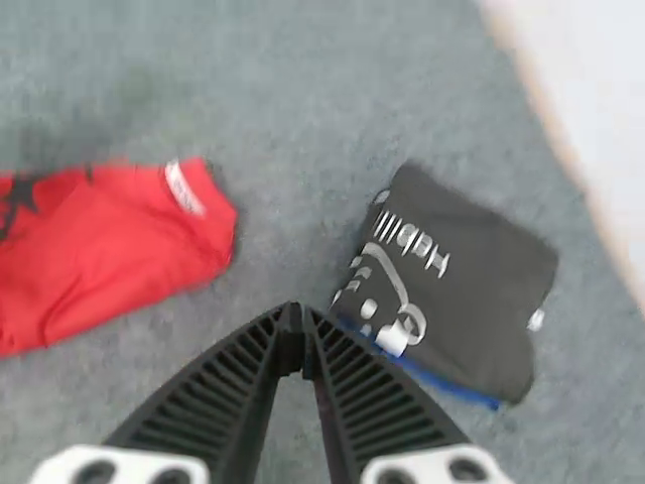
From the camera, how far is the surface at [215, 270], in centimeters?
34.0 cm
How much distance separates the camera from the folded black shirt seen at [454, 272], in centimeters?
37.4 cm
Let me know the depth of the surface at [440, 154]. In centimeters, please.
46.3 cm
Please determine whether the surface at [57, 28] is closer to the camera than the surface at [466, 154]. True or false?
true
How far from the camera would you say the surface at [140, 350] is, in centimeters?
31.6 cm
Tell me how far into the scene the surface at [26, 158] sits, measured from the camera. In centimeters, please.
34.5 cm
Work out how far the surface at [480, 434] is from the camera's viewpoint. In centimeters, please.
36.1 cm
